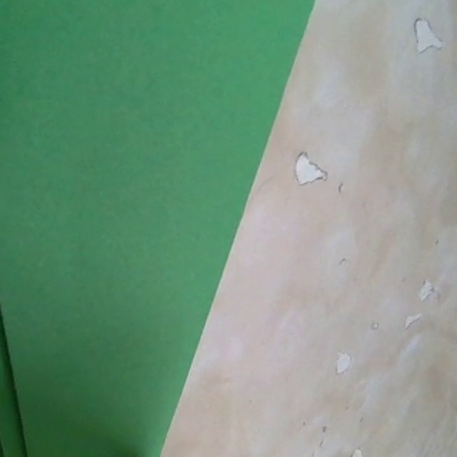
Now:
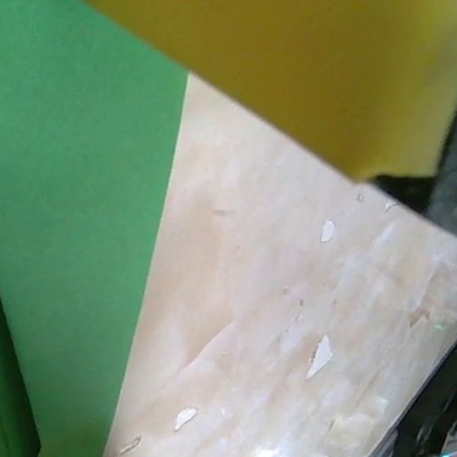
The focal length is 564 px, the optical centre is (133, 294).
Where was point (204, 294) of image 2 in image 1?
[221, 448]
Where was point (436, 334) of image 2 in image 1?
out of view
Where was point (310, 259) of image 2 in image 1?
[328, 390]
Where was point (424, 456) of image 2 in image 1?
out of view
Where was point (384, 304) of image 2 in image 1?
[422, 406]
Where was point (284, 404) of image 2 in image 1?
out of view
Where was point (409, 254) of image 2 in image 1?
[443, 356]
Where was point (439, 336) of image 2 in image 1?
out of view
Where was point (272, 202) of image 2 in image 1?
[279, 357]
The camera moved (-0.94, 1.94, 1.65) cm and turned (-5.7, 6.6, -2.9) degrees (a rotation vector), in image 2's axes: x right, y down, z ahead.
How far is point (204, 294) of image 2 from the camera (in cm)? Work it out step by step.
Same point in image 1: (221, 448)
Lens distortion: small
With the camera's turn undone = (221, 448) rotated by (5.7, -6.6, 2.9) degrees = (148, 390)
Disparity in y = 390 - 294 = 96 px
Pixels from centre = 390 - 294 = 96 px
Depth = (focal length * move down - pixels from centre * move ahead) / disparity = (564 * 1.94 - 96 * 1.65) / 96 = (1094.16 - 158.4) / 96 = 935.76 / 96 = 9.7 cm
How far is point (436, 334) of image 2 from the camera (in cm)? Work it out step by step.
Same point in image 1: out of view, so can't triangulate
Estimated depth: about 27.9 cm
